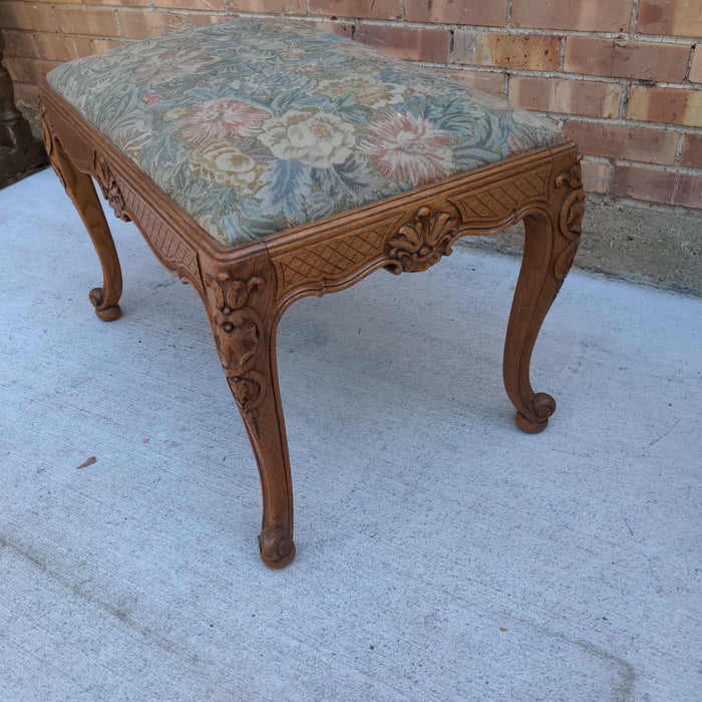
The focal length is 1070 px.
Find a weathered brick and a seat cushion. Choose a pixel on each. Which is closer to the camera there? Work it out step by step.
Weathered brick: pixel (626, 58), depth ~ 177.8 cm
Seat cushion: pixel (285, 123), depth ~ 129.9 cm
Comparison: 129.9 < 177.8
Closer to the camera: seat cushion
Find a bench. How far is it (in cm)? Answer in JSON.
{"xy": [305, 192], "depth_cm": 123.0}
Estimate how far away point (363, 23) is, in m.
2.02
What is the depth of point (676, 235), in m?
1.90
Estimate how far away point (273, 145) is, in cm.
126.6
